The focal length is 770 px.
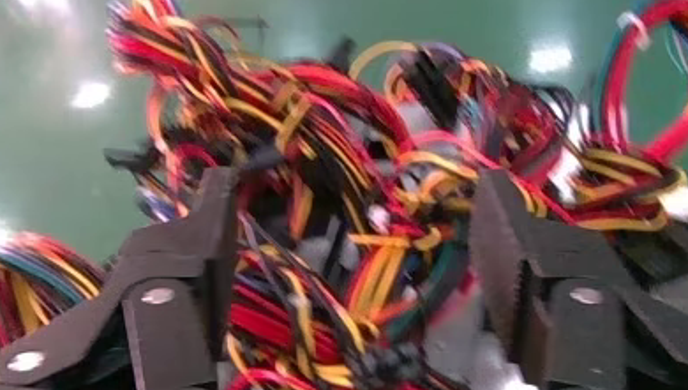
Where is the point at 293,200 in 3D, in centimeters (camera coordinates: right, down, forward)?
(-2.1, 0.2, 32.1)

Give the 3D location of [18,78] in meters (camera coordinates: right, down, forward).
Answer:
(-1.202, -0.429, 2.766)

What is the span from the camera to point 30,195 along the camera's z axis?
2.243m

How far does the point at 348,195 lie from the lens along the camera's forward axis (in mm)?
315

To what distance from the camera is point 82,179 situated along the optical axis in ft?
7.387

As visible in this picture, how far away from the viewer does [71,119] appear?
249.5cm

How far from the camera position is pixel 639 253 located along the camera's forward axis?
32.0cm

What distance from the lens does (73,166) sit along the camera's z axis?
2.298m

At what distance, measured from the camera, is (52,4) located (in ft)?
10.500

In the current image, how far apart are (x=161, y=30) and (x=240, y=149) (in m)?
0.059

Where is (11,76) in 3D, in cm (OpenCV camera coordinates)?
(-124.0, -44.0, 279.3)

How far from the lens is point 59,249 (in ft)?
1.003

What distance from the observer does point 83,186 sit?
2221mm
